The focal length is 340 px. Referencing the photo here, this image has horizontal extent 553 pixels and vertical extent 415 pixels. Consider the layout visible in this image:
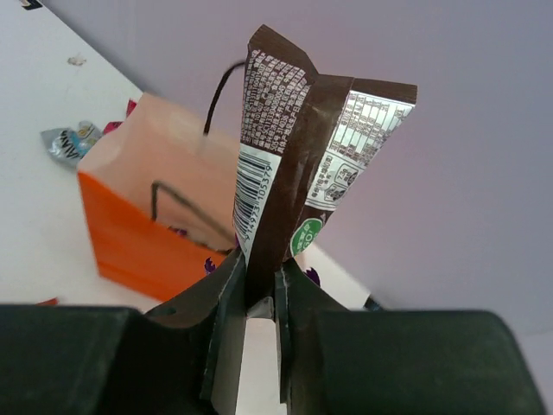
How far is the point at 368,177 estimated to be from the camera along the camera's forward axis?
1.650ft

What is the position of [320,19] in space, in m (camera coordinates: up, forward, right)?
(0.233, 0.405, 0.052)

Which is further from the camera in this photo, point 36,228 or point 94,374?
point 36,228

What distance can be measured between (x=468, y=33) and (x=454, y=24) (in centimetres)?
1.6

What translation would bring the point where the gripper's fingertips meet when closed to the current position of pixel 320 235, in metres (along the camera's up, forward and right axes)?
(-0.027, 0.487, 0.089)

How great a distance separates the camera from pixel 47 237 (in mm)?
479

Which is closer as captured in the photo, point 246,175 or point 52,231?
point 246,175

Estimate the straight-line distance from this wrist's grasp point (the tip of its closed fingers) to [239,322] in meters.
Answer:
0.05

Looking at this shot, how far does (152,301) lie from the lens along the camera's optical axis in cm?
48.8

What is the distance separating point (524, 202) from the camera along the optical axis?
394mm

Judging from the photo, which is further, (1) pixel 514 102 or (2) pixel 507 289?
(2) pixel 507 289

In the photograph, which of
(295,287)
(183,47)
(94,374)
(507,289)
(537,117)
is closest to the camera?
(94,374)

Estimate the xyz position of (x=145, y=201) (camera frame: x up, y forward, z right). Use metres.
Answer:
(0.015, 0.443, -0.172)

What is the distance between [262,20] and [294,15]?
0.169ft

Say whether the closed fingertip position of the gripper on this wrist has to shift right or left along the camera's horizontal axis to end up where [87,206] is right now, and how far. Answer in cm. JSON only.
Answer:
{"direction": "left", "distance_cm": 16.6}

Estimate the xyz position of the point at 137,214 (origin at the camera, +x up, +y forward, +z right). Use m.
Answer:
(-0.002, 0.280, -0.115)

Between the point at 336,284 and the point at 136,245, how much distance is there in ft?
1.29

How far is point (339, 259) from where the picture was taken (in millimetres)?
651

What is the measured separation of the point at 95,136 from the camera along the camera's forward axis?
574 mm

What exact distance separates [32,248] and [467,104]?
583 mm

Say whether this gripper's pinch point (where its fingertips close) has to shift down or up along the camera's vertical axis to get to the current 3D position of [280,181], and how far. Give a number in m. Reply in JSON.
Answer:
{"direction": "up", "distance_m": 0.026}

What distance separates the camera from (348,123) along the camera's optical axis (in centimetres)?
10.0

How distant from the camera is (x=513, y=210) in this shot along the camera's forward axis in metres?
0.41

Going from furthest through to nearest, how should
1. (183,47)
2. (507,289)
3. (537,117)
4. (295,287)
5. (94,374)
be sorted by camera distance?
(183,47) → (507,289) → (537,117) → (295,287) → (94,374)

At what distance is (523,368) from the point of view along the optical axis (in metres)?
0.03

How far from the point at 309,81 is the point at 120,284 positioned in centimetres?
46.3

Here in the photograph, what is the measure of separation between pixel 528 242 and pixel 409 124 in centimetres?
21.0
